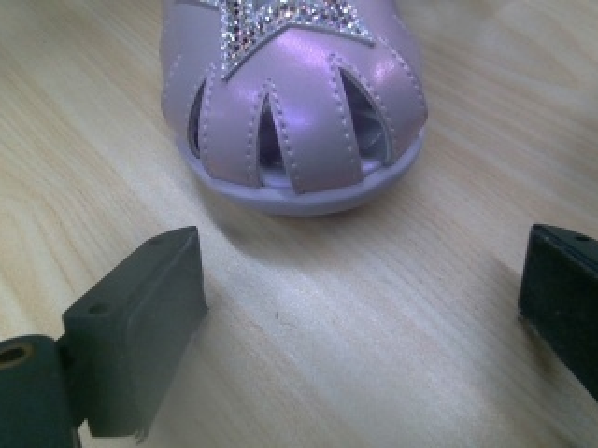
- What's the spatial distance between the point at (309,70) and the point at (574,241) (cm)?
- about 6.3 centimetres
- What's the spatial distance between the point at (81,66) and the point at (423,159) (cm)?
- about 12.8 centimetres
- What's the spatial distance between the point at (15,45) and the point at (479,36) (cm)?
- about 17.6 centimetres
